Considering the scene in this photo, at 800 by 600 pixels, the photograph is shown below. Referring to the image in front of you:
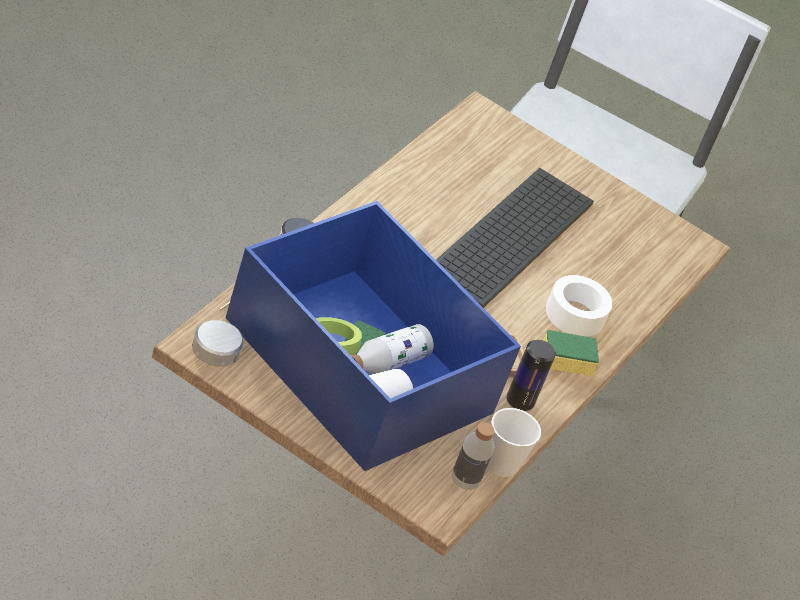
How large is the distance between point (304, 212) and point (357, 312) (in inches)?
50.10

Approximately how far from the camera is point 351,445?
3.84 meters

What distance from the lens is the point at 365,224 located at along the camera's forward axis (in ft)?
13.45

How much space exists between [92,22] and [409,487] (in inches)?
87.74

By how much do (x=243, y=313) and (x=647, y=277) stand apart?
86.2cm

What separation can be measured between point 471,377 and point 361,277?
1.340 ft

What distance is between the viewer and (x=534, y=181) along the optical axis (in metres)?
4.49

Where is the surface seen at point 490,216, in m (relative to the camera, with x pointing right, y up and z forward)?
(0.173, 0.160, 4.377)

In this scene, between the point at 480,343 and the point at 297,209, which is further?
the point at 297,209

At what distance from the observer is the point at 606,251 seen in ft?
14.49

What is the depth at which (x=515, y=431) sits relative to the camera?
3.92 m

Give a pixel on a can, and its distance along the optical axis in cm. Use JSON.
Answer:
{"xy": [217, 343], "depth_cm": 391.3}

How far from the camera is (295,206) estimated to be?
17.580ft

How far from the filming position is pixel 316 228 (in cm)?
399.8

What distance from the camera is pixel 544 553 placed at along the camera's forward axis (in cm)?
476.2

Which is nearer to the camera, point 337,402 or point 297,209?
point 337,402

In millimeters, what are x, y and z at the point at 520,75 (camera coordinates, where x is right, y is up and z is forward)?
(314, 586, 5965)

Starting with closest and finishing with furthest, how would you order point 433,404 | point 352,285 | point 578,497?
point 433,404
point 352,285
point 578,497

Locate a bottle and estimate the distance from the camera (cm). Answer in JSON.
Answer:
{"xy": [395, 349], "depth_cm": 394.5}
